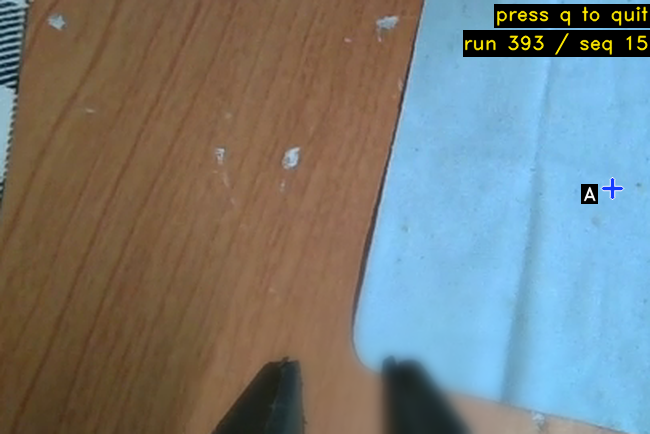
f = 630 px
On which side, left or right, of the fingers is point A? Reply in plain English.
For point A, it's right.

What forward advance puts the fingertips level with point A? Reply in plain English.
9 cm in the pointing direction.

